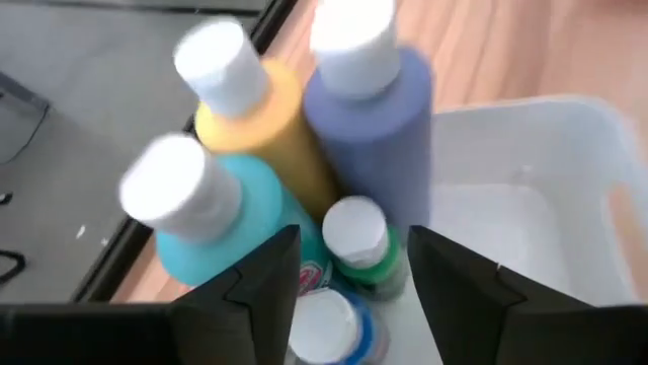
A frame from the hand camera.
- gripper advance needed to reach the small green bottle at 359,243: 2 cm.
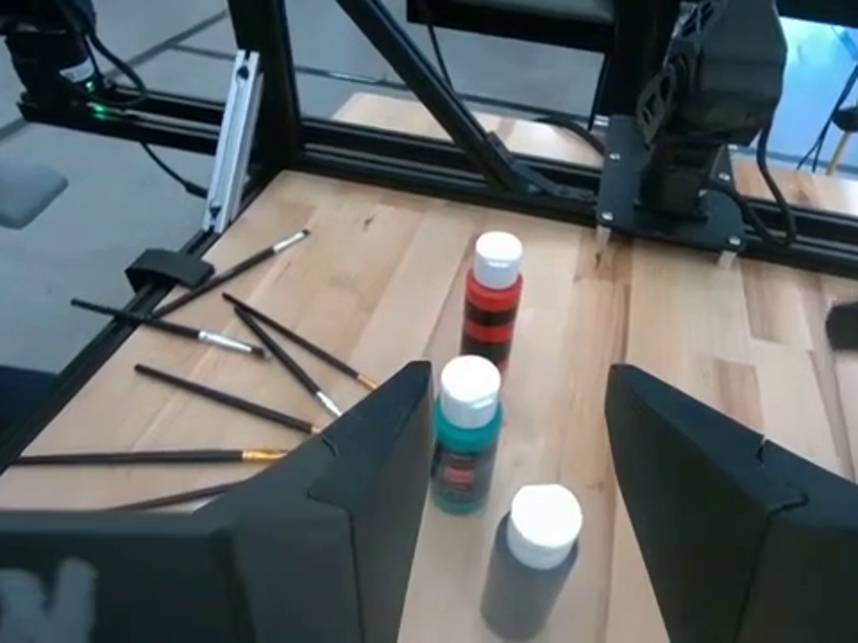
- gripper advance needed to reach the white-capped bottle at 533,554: 8 cm.
